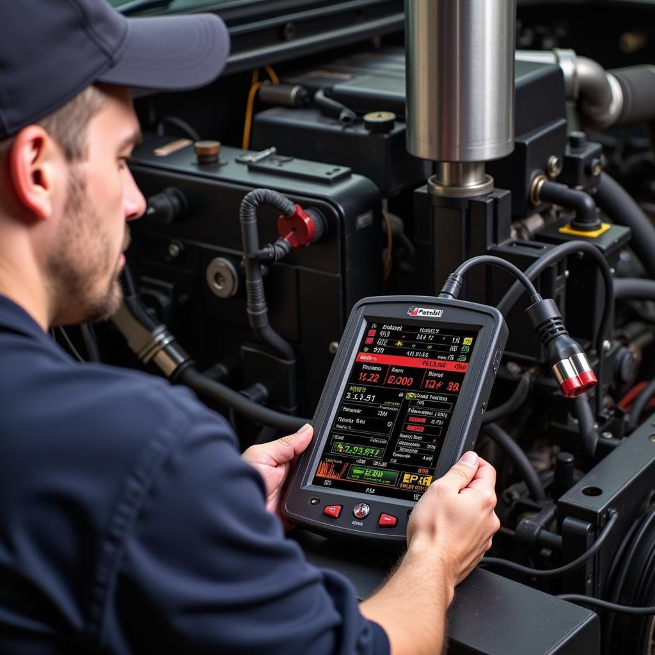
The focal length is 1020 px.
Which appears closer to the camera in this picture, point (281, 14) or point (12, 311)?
point (12, 311)

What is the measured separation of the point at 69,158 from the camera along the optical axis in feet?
2.70

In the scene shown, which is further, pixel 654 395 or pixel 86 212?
pixel 654 395

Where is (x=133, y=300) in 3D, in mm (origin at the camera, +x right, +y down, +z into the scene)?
(-315, -44, 1657)

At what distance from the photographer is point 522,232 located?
5.17 feet

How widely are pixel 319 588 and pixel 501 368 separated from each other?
787 mm

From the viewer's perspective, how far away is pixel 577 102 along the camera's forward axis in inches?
77.5

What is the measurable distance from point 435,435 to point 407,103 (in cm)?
51

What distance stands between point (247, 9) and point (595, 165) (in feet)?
2.32

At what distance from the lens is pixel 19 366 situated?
750mm

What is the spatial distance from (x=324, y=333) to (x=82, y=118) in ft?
2.53

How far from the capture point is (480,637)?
987mm

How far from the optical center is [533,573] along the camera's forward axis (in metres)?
1.21

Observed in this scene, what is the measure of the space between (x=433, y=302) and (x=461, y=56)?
1.15ft

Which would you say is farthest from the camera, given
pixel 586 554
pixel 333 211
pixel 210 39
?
pixel 333 211

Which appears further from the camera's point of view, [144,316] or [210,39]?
[144,316]

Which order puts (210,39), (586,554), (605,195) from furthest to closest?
(605,195), (586,554), (210,39)

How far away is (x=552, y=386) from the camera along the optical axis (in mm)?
1492

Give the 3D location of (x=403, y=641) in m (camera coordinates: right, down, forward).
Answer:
(0.07, 0.27, 0.89)

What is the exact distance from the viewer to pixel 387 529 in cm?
109

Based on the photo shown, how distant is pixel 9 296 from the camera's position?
0.81 m

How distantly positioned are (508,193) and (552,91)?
0.93ft

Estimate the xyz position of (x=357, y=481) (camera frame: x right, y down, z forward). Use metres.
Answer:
(0.03, 0.17, 1.15)
